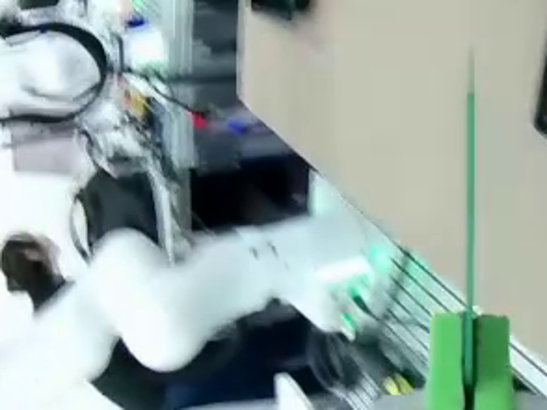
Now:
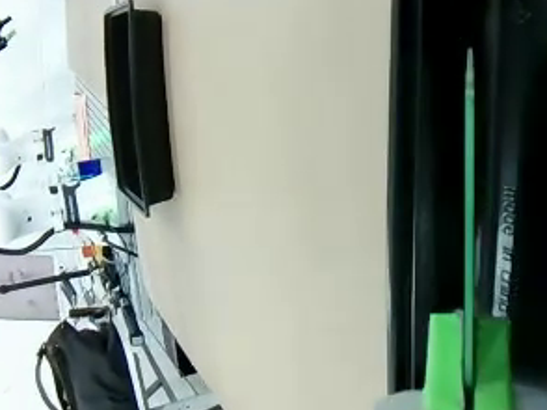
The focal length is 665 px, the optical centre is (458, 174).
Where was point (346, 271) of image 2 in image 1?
[494, 33]
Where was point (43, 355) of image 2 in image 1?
[78, 199]
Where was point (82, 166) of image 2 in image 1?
[128, 22]
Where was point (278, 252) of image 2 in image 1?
[430, 32]
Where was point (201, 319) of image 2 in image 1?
[323, 105]
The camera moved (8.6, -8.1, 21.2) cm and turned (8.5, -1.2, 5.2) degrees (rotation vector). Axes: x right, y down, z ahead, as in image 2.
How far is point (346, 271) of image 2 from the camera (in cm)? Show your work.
Match in image 1: (494, 33)
Lens distortion: small
Without the rotation = (494, 33) rotated by (-8.5, 1.2, -5.2) degrees = (499, 130)
Shift in x = 499 - 346 = 153 px
Pixels from centre = 499 - 458 = 41 px
Depth = (focal length · move right - pixels from centre · move ahead) / shift = (665 · 8.6 - 41 · 21.2) / 153 = (5719 - 869.2) / 153 = 4849.8 / 153 = 31.7 cm
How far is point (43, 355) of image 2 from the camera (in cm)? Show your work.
Match in image 1: (78, 199)
Lens distortion: too large to triangulate
Depth ≈ 170.1 cm
